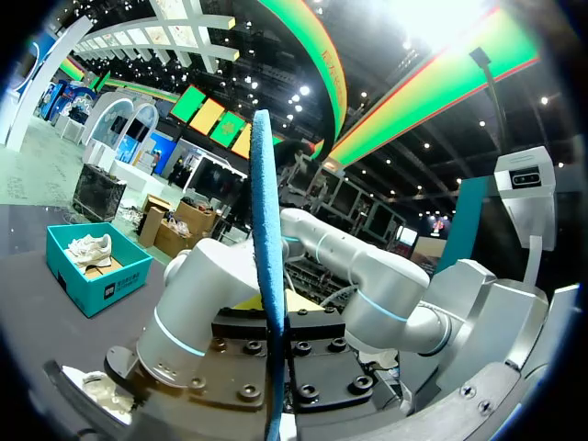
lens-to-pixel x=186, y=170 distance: 6.04 m
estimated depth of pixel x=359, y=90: 4.03 m
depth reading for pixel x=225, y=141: 6.33 m
